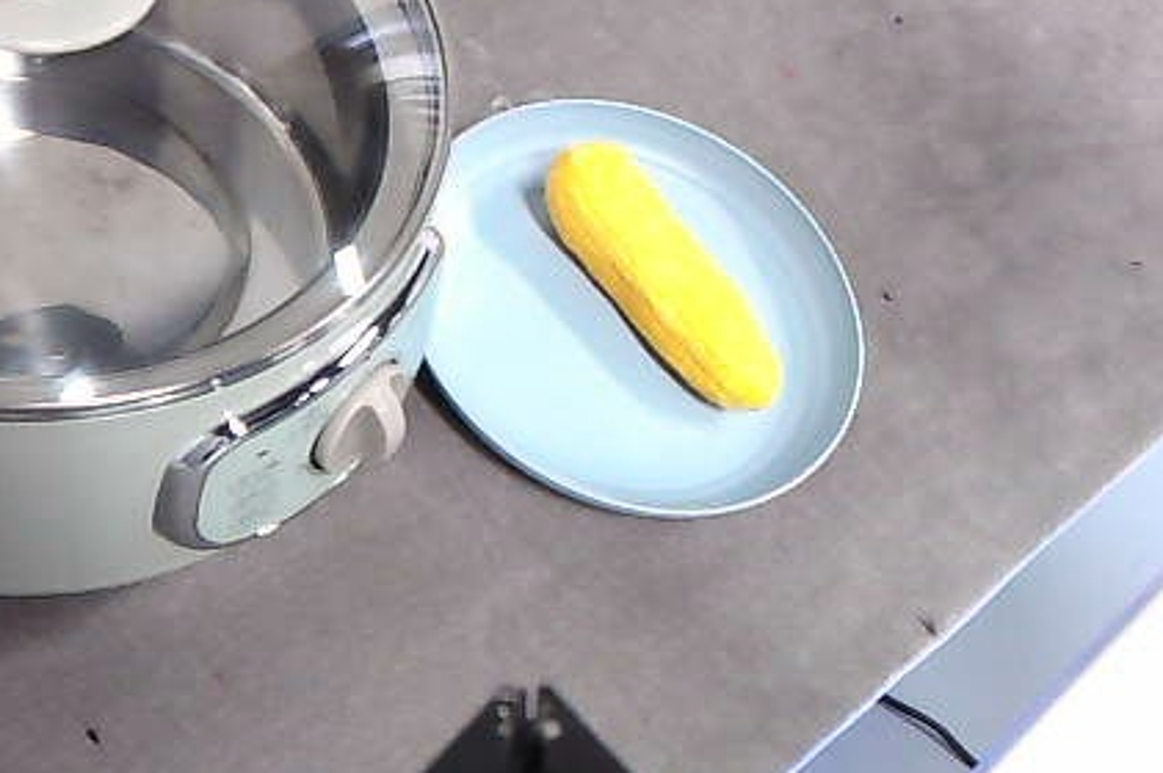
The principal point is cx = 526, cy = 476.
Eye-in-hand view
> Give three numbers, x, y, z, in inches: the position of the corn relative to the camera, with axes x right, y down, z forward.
[1.6, -3.9, 20.0]
